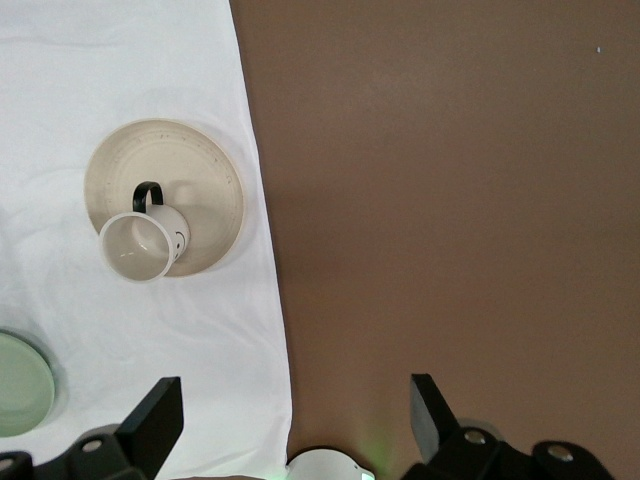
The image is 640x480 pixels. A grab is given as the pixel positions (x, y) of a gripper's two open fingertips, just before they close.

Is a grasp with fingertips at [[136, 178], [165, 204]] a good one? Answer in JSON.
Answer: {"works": false, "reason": "slips"}

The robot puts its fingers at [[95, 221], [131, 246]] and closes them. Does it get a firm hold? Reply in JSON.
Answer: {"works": true}

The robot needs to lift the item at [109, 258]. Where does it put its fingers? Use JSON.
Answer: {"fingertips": [[105, 208], [141, 226]]}

